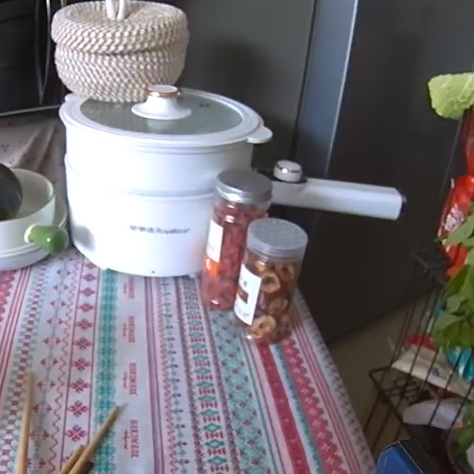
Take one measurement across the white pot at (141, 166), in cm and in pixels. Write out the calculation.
Real size ≈ 22.1 cm
Edge pixels: (162, 87), (178, 275)
Apparent size = √((178 - 162)² + (275 - 87)²) = 189 px
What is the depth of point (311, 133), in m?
0.718
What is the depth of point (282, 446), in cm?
42.9
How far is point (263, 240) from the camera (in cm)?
48.4
